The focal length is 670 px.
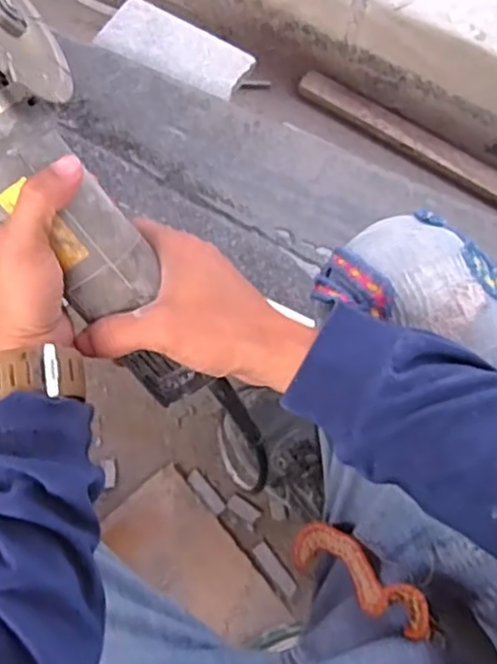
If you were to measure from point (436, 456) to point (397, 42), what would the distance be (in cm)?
75.2

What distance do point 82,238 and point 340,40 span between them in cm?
76.7

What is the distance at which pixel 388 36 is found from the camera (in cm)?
93.0

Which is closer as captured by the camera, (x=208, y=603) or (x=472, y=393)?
(x=472, y=393)

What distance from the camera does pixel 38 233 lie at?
338 millimetres

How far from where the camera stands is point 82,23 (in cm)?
107.3

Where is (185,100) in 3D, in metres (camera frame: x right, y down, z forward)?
(-0.076, -0.282, 0.785)

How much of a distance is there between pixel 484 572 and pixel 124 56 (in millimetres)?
698

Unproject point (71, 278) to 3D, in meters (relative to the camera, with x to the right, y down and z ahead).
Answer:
(-0.099, -0.030, 0.369)

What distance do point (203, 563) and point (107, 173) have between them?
0.474 meters

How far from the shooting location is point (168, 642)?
414 millimetres

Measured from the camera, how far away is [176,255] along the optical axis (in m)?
0.388

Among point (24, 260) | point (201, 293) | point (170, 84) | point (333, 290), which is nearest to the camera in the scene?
point (24, 260)

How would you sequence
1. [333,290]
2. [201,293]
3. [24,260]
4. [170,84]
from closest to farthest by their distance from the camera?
[24,260] < [201,293] < [333,290] < [170,84]

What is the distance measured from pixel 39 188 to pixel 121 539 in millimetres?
600

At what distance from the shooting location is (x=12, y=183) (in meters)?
0.343

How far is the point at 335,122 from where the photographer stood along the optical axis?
3.413 ft

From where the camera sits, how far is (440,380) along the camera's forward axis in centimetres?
36.7

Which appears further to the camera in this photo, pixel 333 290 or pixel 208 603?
pixel 208 603

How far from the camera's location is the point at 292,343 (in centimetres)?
37.3

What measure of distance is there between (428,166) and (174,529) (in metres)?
0.634

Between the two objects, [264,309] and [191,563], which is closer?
[264,309]

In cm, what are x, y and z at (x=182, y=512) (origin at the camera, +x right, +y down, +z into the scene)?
(-8.3, 21.5, 85.6)
